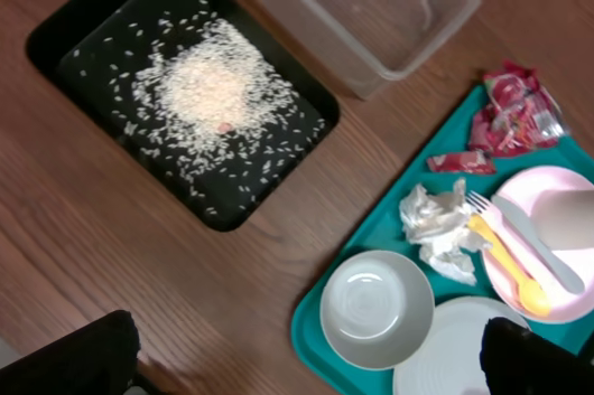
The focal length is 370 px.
- To close up the packing gap between the gripper and the small red wrapper at pixel [470, 161], which direction should the small red wrapper at pixel [470, 161] be pushed, as seen from the camera, left or right?
= left
- Suppose the small red wrapper at pixel [470, 161] gets nudged to the right in the picture; would it end up more centred?
= no
